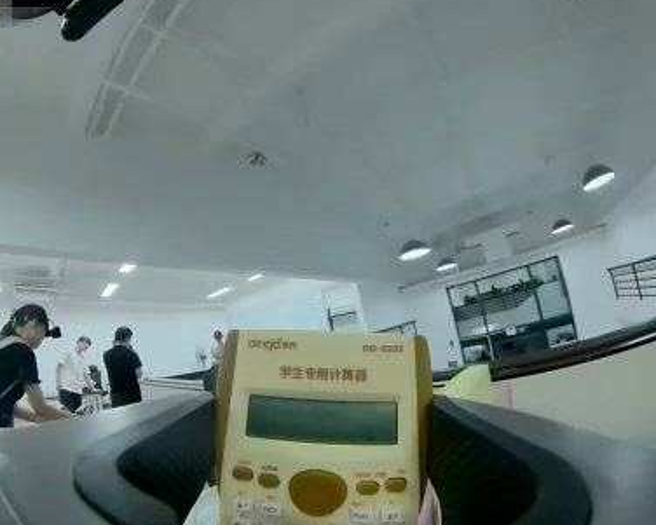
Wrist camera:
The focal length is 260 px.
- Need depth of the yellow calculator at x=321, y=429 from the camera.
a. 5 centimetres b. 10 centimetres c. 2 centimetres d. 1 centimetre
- b
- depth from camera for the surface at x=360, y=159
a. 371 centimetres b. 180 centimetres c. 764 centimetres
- a
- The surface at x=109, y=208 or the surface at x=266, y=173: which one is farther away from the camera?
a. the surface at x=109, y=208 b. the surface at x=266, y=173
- b
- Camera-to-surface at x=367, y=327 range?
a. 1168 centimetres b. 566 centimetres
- b
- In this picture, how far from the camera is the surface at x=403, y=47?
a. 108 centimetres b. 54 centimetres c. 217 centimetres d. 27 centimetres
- c
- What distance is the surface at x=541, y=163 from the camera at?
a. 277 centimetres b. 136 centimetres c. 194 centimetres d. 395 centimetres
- d
